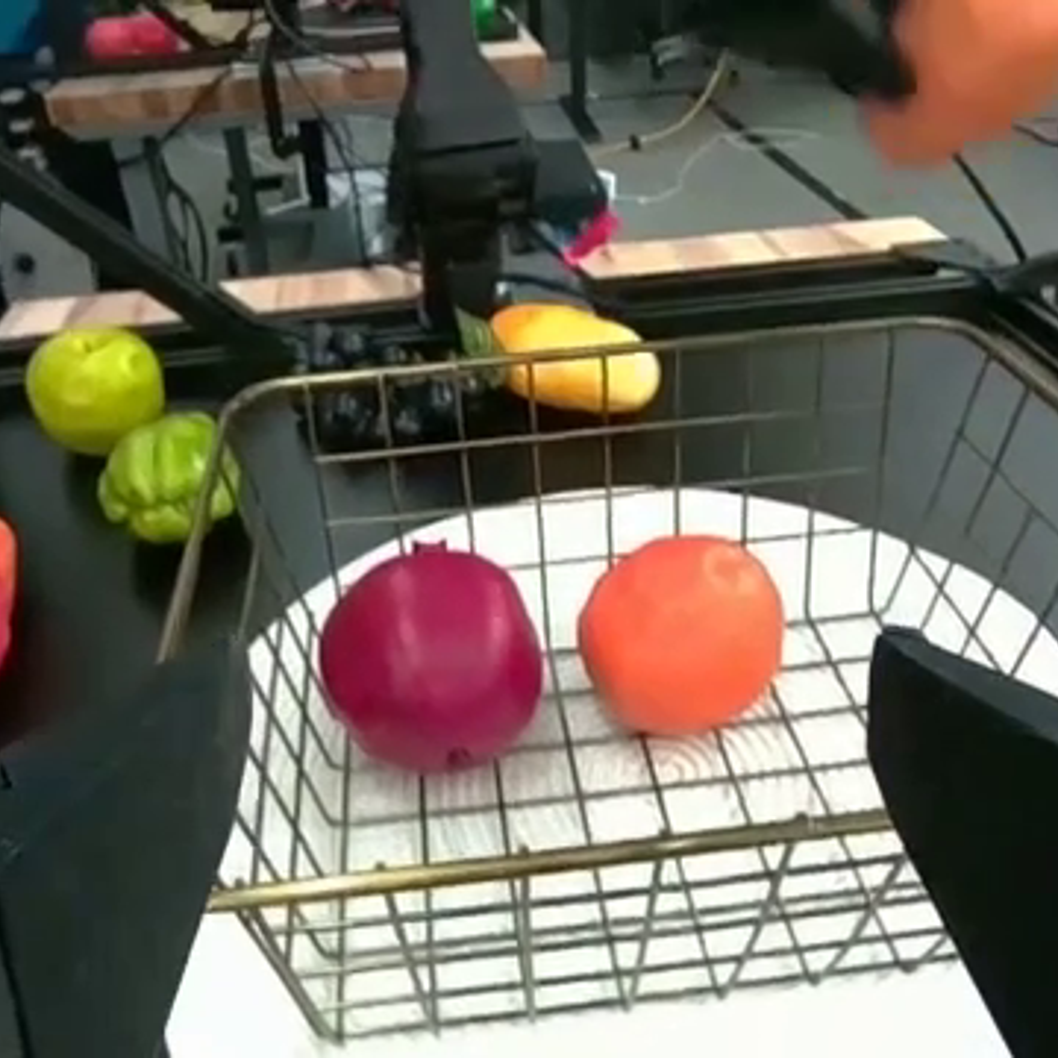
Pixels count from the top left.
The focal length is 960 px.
the fruit at (680, 618) z-depth:
0.328 m
the fruit at (680, 618) span across:
0.074 m
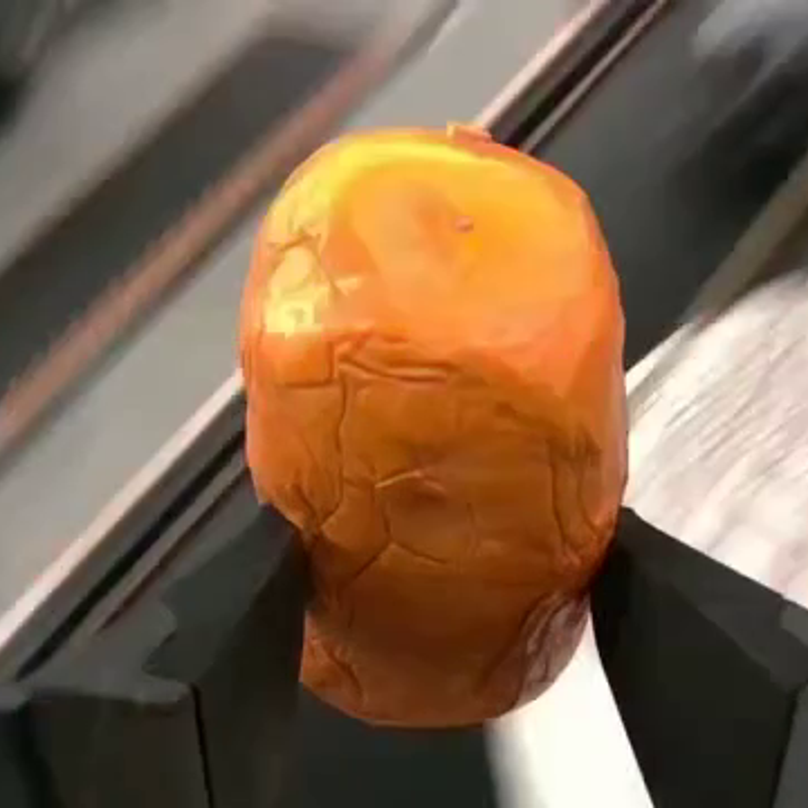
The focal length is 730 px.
the yellow-orange fruit z-depth:
0.081 m
the yellow-orange fruit span across:
0.048 m
